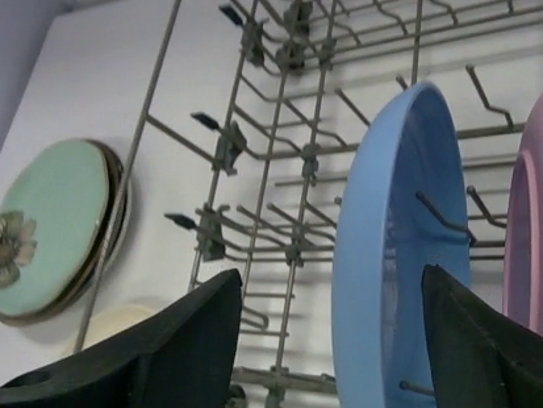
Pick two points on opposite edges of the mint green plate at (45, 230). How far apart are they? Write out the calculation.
Actual span ≈ 20.2 cm
Edges: (3, 320), (87, 141)
Span in pixels = √((87 - 3)² + (320 - 141)²) = 198 px
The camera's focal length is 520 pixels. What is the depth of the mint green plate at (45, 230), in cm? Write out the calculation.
Distance from the camera = focal length × actual span / span in pixels = 520 × 20.2 / 198 = 53.1 cm
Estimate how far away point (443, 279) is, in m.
0.129
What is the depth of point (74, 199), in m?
0.554
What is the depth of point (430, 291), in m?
0.134
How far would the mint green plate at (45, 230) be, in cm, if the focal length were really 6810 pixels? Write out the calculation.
Distance from the camera = focal length × actual span / span in pixels = 6810 × 20.2 / 198 = 694.8 cm
